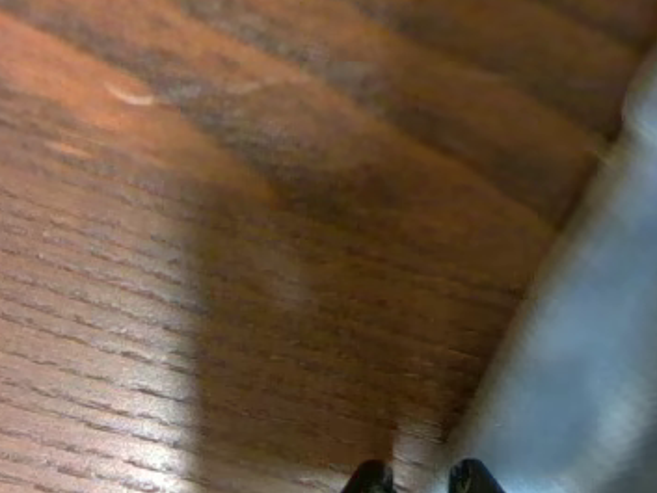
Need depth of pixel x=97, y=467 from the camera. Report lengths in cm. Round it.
About 10 cm.

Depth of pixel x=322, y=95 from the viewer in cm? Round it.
About 10 cm from the camera.

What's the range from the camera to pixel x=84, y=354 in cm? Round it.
It's about 10 cm away.

